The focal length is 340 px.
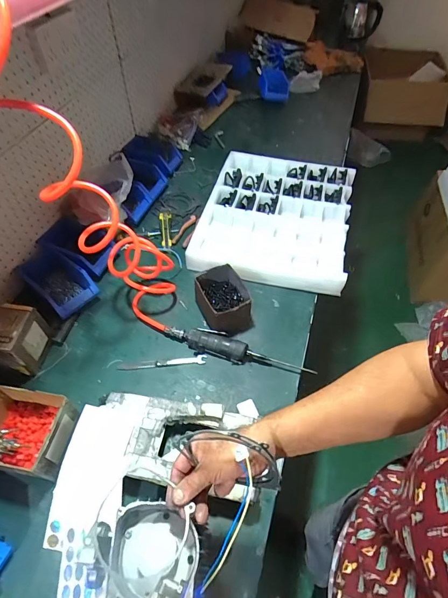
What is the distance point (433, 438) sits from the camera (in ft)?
0.862

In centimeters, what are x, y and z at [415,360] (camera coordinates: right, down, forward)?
(21.9, 7.0, 39.4)

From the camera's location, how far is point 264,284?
951 mm

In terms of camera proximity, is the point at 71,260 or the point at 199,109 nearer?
the point at 71,260

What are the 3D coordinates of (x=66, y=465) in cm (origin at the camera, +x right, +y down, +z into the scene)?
(-28.6, 30.2, 62.5)

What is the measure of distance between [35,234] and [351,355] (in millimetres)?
1589

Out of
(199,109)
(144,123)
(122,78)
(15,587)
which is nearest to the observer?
(15,587)

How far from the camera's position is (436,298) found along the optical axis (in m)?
1.836

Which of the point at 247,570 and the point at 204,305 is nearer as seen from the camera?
the point at 247,570

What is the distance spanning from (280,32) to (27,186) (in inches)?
52.01

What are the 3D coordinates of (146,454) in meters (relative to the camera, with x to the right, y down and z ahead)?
(-0.143, 0.286, 0.631)

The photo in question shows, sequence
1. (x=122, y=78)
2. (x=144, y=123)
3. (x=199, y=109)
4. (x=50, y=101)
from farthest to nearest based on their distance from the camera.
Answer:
(x=199, y=109) > (x=144, y=123) > (x=122, y=78) > (x=50, y=101)

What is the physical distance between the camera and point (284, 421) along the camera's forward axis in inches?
16.97

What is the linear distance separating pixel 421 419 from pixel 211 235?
748 mm

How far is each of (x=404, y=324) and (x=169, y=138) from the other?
1402 millimetres

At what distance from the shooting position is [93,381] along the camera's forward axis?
2.525 ft

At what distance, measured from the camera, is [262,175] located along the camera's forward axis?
109.5 centimetres

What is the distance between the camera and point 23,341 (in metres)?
0.713

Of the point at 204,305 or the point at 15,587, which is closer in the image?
the point at 15,587

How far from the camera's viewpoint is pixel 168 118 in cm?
127.3

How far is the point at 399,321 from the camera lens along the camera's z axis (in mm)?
1843

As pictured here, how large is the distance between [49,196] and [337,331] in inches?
63.97

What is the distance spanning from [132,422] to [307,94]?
1.737 m
